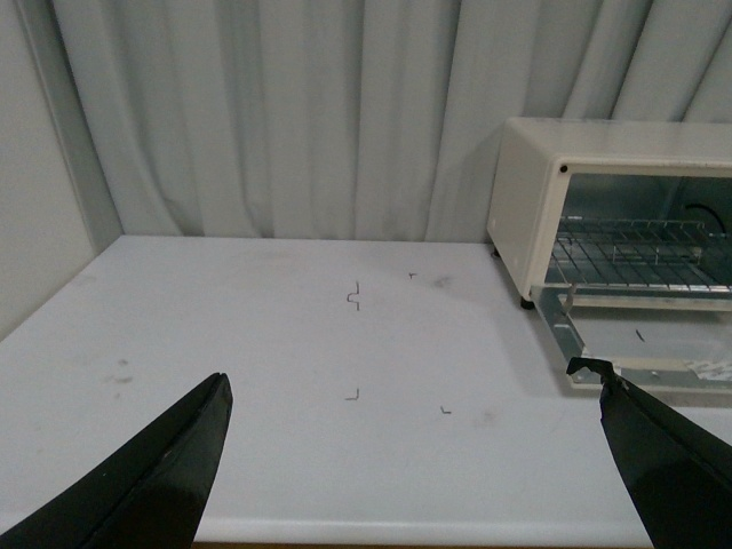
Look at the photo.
In terms of distance from the camera, does pixel 554,373 exceed pixel 399,255? -> no
Is it the case that pixel 283,311 is closer to the camera than pixel 189,253? -> yes
Give the depth of pixel 257,81 relative to the camera. Round it. -> 23 inches
I want the one farther from the camera, pixel 190,76 or pixel 127,356. -> pixel 190,76
If you measured straight from pixel 257,81 to pixel 189,253 with a ruler, what would you get? Round it. -> 11 inches
Say how far pixel 399,255 is from pixel 190,76. Round it. -> 15 inches
